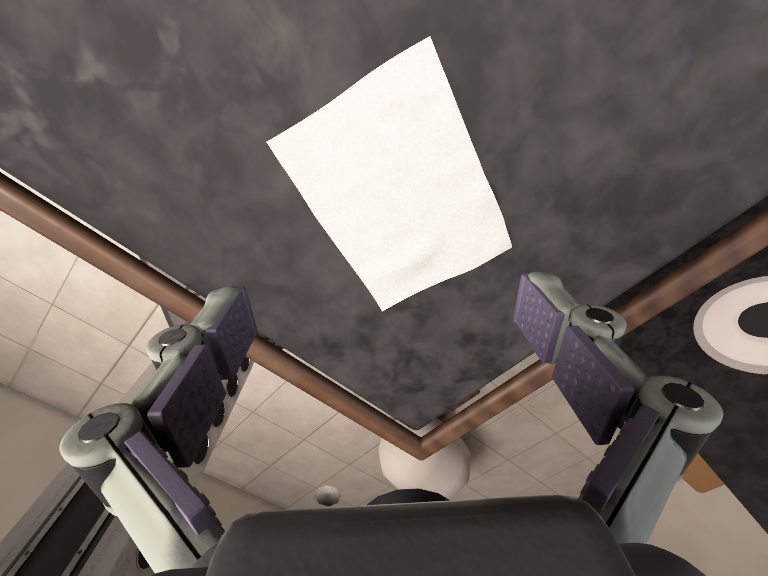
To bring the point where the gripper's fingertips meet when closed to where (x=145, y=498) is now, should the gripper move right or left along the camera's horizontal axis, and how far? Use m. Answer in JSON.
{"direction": "left", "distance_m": 0.047}

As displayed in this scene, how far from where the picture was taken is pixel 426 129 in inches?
12.45

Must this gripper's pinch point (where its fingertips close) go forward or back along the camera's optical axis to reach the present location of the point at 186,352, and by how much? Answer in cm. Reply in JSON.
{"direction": "back", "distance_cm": 3.8}

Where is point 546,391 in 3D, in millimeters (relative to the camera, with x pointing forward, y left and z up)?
(1583, -745, -474)

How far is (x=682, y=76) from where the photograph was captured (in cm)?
29.6

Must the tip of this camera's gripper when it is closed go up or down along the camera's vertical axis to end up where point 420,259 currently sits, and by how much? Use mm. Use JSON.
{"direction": "up", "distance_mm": 37}

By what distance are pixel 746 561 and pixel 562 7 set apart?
8.037 feet

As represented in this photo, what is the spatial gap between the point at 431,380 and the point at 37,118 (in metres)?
0.499

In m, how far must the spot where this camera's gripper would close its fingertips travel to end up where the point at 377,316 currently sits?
0.284

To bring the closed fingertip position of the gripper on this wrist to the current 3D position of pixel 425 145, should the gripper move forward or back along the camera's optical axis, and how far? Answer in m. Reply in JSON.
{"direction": "forward", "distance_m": 0.183}

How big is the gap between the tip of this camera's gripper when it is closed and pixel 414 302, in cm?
27.5

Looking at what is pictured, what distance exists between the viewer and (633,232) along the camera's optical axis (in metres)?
0.368

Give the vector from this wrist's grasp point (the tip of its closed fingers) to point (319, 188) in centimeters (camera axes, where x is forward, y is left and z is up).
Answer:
(20.3, 6.4, 10.4)

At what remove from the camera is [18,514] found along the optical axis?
133.7 cm

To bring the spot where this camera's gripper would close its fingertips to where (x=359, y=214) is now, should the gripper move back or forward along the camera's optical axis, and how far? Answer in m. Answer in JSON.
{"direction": "forward", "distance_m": 0.216}

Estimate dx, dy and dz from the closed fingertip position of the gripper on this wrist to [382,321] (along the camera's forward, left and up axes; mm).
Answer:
(286, 2, -36)

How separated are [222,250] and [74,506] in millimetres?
537

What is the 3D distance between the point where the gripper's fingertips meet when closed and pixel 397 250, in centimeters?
24.1

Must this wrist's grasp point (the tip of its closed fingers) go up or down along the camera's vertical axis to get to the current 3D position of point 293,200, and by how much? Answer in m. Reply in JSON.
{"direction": "up", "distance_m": 0.094}

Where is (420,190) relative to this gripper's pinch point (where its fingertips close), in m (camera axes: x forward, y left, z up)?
(0.204, -0.036, 0.103)
